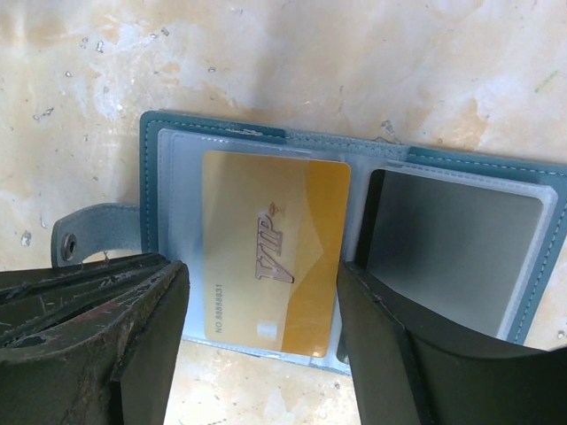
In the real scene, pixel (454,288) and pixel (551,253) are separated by 1.4 inches, point to point.
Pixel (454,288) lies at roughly 5.8 inches from the camera.
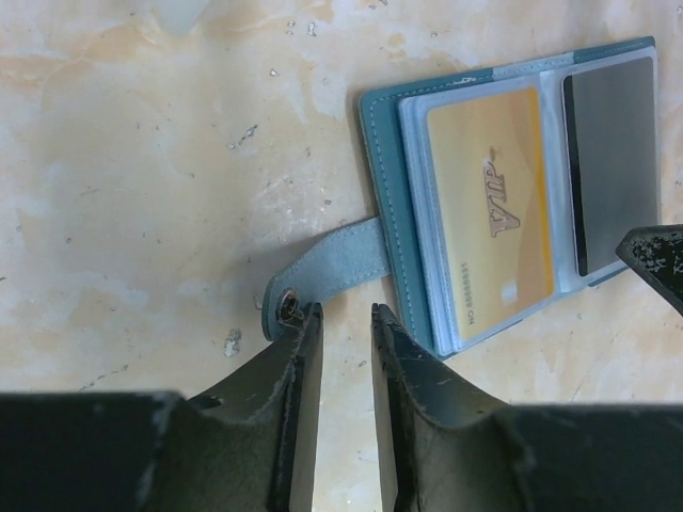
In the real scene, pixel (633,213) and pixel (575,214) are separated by 1.6 inches, point to point.
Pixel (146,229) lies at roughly 5.2 inches from the camera.
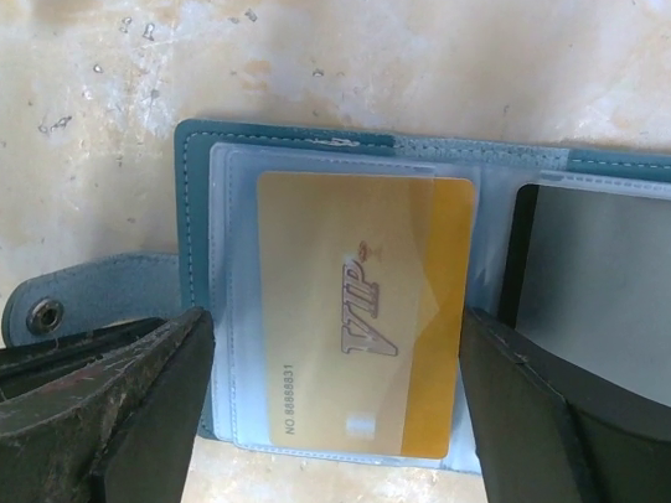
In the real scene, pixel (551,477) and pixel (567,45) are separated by 3.8 inches, point to point.
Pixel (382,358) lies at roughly 5.9 inches from the camera.
